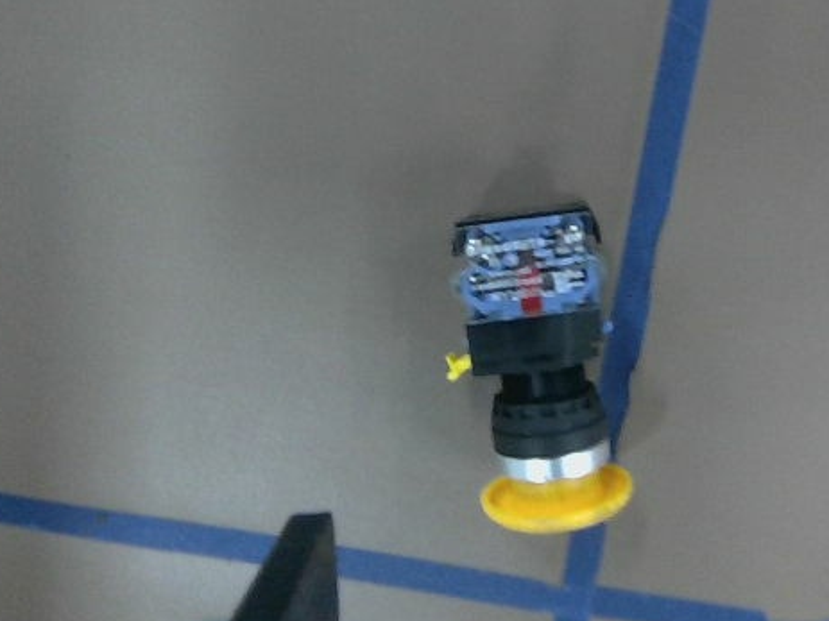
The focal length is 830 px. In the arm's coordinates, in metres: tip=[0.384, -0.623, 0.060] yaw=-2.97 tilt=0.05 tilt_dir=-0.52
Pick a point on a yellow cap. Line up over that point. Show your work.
Yellow cap: at (566, 503)
Going straight down, the gripper lands at: (578, 460)
Offset right in the picture ≈ -0.003 m
Offset up in the picture ≈ -0.011 m
Picture right, in the arm's axes = (cos(yaw), sin(yaw)) = (cos(-2.97), sin(-2.97)) = (-0.985, -0.171)
Picture up, in the arm's axes = (-sin(yaw), cos(yaw)) = (0.171, -0.985)
Move = offset right × picture right + offset up × picture up = -0.003 × (-0.985, -0.171) + (-0.011) × (0.171, -0.985) = (0.001, 0.011) m
New position = tip + move = (0.384, -0.623) + (0.001, 0.011) = (0.385, -0.612) m
Distance to move = √(0.001² + 0.011²) = 0.011 m
Already lined up (within 0.02 m)? 0.011 < 0.02, so yes
